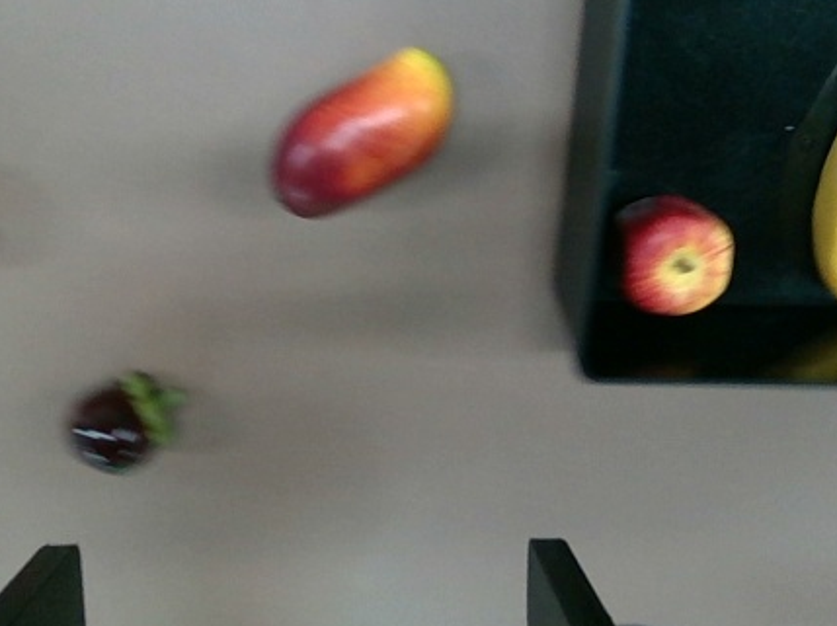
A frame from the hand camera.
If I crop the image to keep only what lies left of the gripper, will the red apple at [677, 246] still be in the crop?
no
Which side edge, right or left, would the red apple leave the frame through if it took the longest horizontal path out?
left
